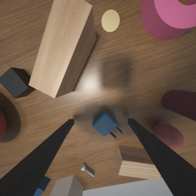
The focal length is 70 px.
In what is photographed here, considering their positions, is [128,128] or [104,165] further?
[104,165]

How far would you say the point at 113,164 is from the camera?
0.14 m

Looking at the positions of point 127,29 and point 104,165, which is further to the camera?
point 104,165

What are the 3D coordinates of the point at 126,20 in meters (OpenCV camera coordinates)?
(0.033, -0.092, 0.082)

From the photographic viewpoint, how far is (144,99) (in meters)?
0.10

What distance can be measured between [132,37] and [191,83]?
0.340 feet

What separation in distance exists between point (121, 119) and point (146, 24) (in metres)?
0.12

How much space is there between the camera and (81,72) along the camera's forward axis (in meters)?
0.10

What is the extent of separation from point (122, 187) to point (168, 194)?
87.6 cm

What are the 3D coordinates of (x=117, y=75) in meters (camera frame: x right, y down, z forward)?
(0.027, -0.031, 0.097)

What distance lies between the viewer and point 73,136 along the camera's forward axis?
123 mm

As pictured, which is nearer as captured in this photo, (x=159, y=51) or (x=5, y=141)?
(x=159, y=51)

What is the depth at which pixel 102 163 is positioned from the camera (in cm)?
13.5

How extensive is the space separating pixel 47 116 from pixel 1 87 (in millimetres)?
80

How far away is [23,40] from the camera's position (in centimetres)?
9.1

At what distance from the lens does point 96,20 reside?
8.3cm

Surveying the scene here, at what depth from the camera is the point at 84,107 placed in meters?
0.11
